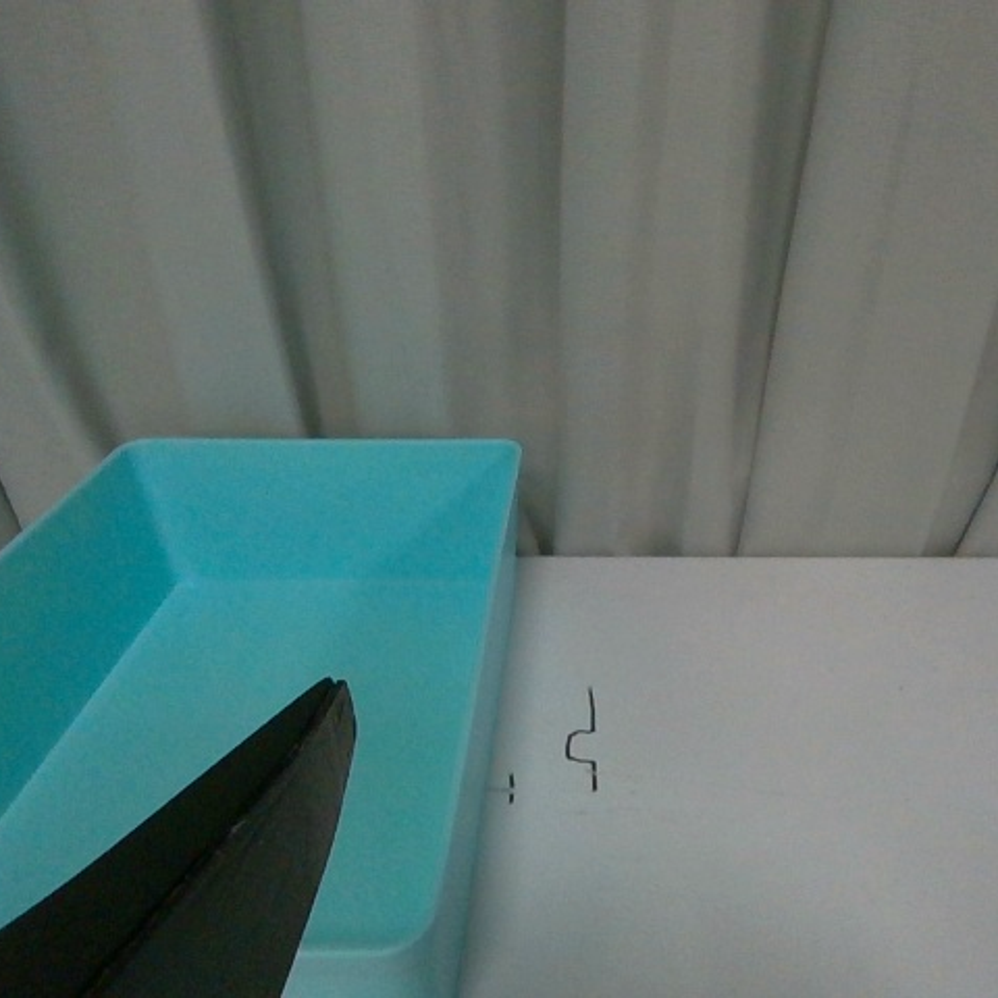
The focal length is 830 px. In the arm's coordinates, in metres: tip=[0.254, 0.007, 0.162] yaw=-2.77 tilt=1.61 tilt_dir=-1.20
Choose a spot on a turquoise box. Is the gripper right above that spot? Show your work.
Turquoise box: at (206, 666)
Where the gripper would land: below the picture
Error right in the picture ≈ -0.227 m
Error up in the picture ≈ 0.299 m
Picture right, in the arm's axes = (cos(yaw), sin(yaw)) = (cos(-2.77), sin(-2.77)) = (-0.932, -0.363)
Picture up, in the arm's axes = (-sin(yaw), cos(yaw)) = (0.363, -0.932)
Move = error right × picture right + error up × picture up = -0.227 × (-0.932, -0.363) + 0.299 × (0.363, -0.932) = (0.320, -0.196) m
New position = tip + move = (0.254, 0.007) + (0.320, -0.196) = (0.574, -0.189) m
Length of the move = √(0.320² + (-0.196)²) = 0.375 m
Lined up (within 0.02 m)? 0.375 ≥ 0.02, so no
